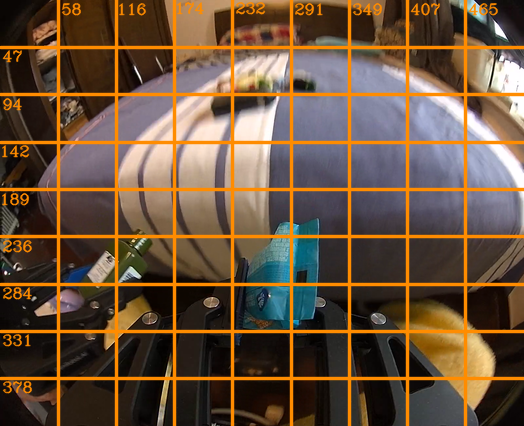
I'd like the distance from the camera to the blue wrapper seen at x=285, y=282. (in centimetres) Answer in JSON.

{"value_cm": 7.2}

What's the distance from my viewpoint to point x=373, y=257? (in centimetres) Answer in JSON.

{"value_cm": 18.7}

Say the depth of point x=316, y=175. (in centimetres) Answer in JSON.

{"value_cm": 17.3}

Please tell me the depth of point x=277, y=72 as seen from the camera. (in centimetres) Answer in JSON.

{"value_cm": 42.5}

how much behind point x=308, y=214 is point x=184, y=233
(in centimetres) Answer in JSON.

{"value_cm": 4.8}

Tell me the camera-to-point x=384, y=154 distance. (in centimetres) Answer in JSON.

{"value_cm": 16.5}

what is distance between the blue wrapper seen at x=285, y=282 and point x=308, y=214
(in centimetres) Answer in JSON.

{"value_cm": 11.4}

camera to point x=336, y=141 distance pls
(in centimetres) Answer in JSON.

{"value_cm": 18.1}

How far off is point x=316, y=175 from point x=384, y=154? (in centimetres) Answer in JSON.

{"value_cm": 7.7}

